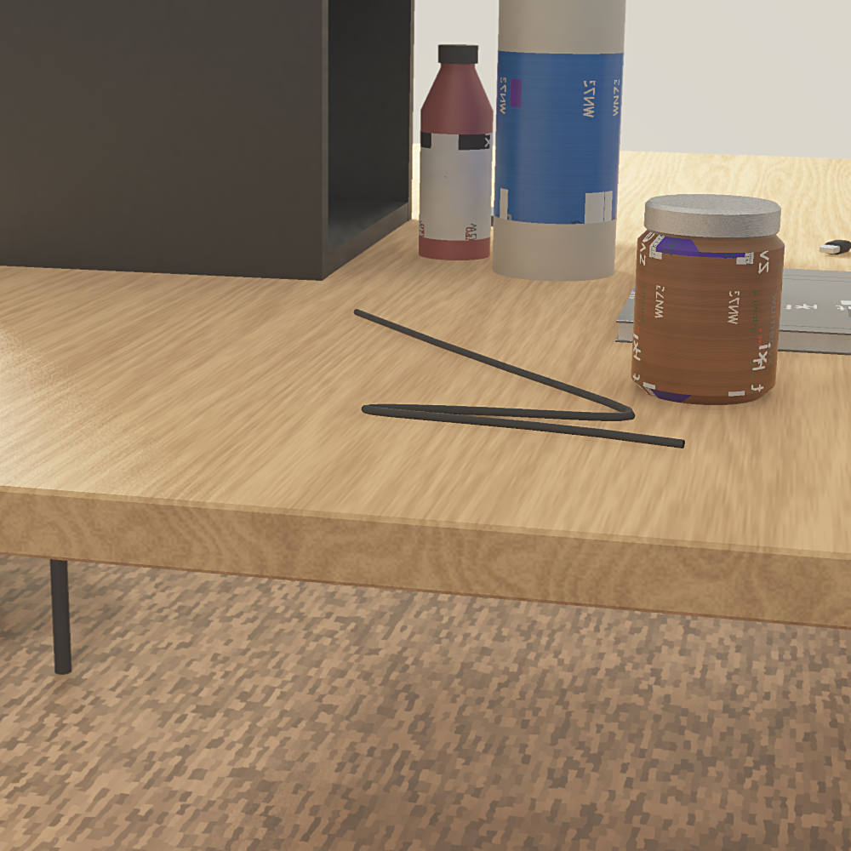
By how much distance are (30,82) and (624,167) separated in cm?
89.8

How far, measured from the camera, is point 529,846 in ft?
7.422

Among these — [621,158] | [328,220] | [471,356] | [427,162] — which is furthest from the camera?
[621,158]

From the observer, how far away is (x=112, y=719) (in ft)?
8.622

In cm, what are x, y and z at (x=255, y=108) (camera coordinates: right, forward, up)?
(-11.5, 115.2, 21.5)

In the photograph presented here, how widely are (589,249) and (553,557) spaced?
56.7cm

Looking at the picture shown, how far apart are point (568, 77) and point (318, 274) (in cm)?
21.6

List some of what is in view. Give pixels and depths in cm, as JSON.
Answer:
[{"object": "jar", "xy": [707, 299], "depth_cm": 82.5}]

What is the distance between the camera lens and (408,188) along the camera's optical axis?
1.461 m

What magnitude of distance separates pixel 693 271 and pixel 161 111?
18.98 inches

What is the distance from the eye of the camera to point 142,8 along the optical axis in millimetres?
1149

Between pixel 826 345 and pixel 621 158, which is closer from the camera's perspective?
pixel 826 345

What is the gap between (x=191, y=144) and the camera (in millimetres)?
1166

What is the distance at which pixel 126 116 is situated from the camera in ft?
3.838

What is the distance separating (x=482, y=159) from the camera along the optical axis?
1.255 meters

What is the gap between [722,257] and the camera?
819mm

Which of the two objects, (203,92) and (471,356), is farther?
(203,92)

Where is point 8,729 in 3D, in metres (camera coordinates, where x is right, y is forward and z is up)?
(-0.633, 2.587, -0.462)
